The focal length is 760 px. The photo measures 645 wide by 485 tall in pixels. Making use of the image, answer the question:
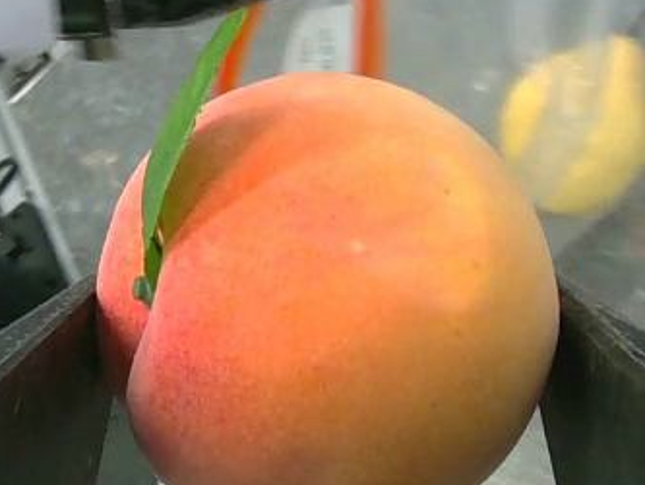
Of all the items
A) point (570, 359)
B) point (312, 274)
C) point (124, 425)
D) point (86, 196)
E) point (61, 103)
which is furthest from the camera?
point (61, 103)

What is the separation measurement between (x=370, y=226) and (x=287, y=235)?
0.011m

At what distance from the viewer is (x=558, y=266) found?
403 mm

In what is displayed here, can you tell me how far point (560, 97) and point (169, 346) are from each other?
30.7 centimetres

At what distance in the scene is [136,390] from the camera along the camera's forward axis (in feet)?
0.353

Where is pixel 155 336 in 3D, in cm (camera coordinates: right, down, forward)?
(-2.3, 1.3, 10.4)

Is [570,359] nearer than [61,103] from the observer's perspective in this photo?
Yes

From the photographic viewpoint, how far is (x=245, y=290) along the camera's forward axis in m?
0.098

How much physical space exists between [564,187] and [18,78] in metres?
0.533

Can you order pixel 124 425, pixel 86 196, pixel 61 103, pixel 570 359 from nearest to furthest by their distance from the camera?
pixel 570 359 → pixel 124 425 → pixel 86 196 → pixel 61 103

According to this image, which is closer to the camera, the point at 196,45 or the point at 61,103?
the point at 196,45

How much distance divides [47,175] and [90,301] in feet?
1.732

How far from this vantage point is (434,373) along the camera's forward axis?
0.321 feet

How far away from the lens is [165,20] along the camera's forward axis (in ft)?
0.736

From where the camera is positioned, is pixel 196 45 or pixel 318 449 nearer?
pixel 318 449

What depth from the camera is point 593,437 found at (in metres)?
0.114

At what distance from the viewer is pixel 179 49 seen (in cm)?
60.0

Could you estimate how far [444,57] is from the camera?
0.480 m

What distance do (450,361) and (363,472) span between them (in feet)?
0.060

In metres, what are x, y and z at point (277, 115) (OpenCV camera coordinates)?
(-0.007, -0.019, 0.110)

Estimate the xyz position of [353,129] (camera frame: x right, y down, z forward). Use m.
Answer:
(0.004, -0.016, 0.106)

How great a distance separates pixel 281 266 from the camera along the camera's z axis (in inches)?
3.83
